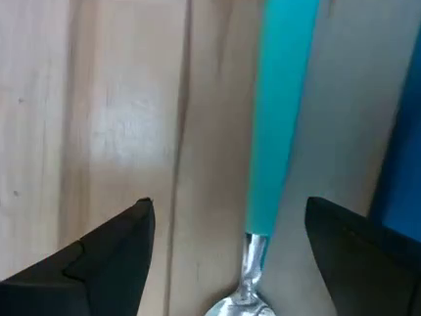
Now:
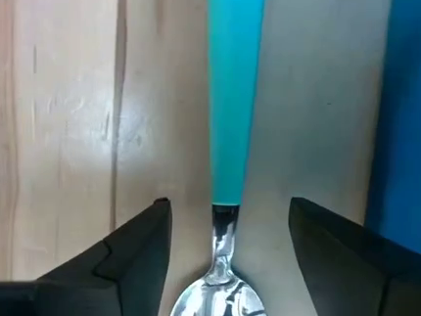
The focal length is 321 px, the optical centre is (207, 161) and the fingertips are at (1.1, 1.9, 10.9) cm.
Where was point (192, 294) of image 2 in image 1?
[220, 313]
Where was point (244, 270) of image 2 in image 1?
[267, 293]
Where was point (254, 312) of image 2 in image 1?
out of view
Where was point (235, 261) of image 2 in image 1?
[261, 285]
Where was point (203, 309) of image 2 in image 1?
out of view
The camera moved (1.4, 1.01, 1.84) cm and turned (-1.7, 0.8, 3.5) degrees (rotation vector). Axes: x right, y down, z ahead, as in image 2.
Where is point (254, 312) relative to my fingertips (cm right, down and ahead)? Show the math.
Same point in image 1: out of view, so can't triangulate
Estimated depth ≈ 11.0 cm
Right of the camera = (x - centre x) × depth / focal length = (254 - 207) × 11.0 / 321 = 1.6 cm
Down from the camera = (y - centre y) × depth / focal length = (312 - 161) × 11.0 / 321 = 5.2 cm
Offset = (right, down, depth) - fingertips = (1.6, 5.2, 11.0) - (1.1, 1.9, 10.9) = (0.5, 3.3, 0.1) cm
Would the fingertips close on that exact spot? no
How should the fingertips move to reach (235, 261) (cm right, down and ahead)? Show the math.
Same point in image 1: (261, 285)
Lens distortion: small
Corrected for the turn = (261, 285) rotated by (1.7, -0.8, -3.5) degrees = (263, 271)
Parallax in x = 263 - 235 = 28 px
Pixels from centre = 263 - 207 = 56 px
Depth = (focal length × move right - pixels from centre × move ahead) / parallax = (321 × 1.4 - 56 × 1.84) / 28 = (449.4 - 103.04) / 28 = 346.36 / 28 = 12.4 cm
Right of the camera = (x - centre x) × depth / focal length = (235 - 207) × 12.4 / 321 = 1.1 cm
Down from the camera = (y - centre y) × depth / focal length = (261 - 161) × 12.4 / 321 = 3.9 cm
Offset = (right, down, depth) - fingertips = (1.1, 3.9, 12.4) - (1.1, 1.9, 10.9) = (0.0, 2.0, 1.5) cm
Would the fingertips close on that exact spot? no
